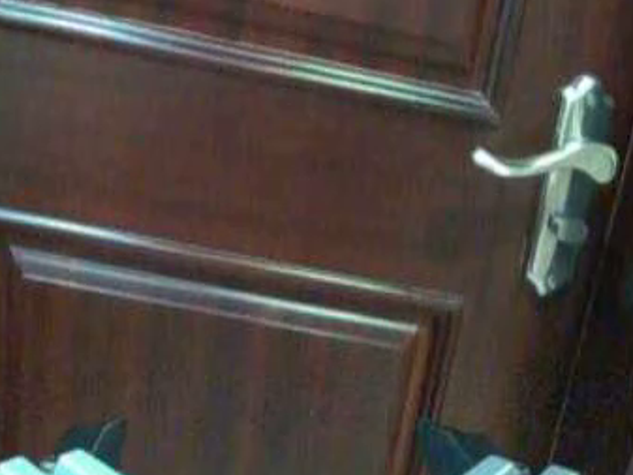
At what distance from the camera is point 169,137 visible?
0.52m

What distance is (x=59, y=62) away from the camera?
1.624 ft

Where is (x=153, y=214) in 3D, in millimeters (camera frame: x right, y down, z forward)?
(-149, -15, 538)

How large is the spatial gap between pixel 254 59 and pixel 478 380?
0.32 meters

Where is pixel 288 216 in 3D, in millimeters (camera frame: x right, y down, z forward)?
(-28, -14, 554)

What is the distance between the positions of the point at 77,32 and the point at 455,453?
0.43 meters

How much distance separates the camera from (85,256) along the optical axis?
0.54 meters

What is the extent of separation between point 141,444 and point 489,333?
346 millimetres

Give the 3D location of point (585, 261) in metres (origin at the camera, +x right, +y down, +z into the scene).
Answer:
(0.240, 0.017, 0.587)

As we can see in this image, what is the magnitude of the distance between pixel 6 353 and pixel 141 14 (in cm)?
27.4

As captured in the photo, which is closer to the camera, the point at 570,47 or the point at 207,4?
the point at 207,4

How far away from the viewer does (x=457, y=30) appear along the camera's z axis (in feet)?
1.74

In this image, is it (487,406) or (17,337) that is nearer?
(17,337)

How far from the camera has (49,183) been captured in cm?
51.8

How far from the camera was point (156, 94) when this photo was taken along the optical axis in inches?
20.20

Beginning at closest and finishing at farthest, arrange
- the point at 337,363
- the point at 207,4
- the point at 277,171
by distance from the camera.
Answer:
the point at 207,4 → the point at 277,171 → the point at 337,363

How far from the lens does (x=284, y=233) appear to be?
55.8 centimetres

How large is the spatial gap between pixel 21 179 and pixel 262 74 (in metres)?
0.22

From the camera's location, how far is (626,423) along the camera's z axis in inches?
21.21

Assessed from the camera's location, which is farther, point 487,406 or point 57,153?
point 487,406

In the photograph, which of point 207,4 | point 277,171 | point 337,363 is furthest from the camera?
point 337,363

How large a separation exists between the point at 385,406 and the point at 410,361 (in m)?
0.04

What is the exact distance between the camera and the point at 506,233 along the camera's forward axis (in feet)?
1.91
